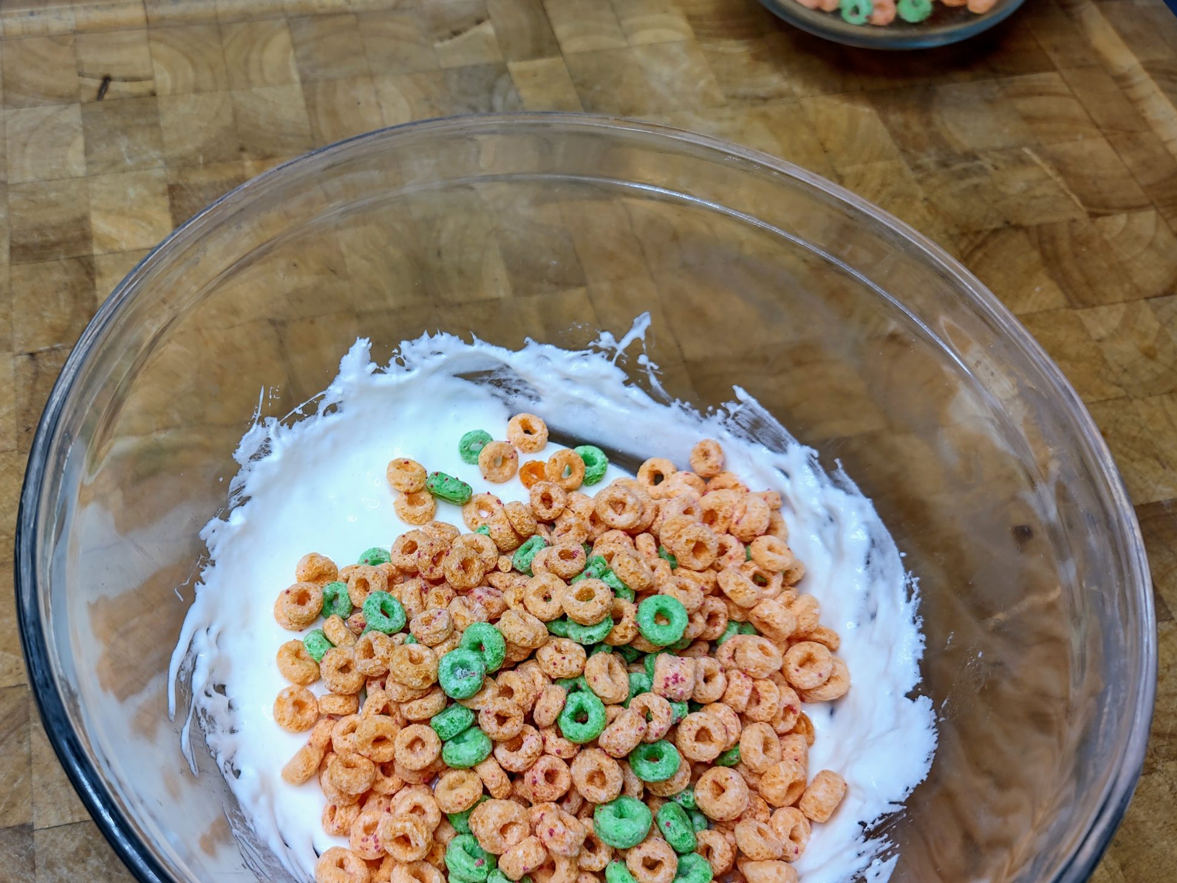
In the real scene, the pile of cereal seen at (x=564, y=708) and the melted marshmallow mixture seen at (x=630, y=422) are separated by ten centimetres, point to point.
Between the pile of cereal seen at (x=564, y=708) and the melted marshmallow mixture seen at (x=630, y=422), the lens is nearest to the pile of cereal.
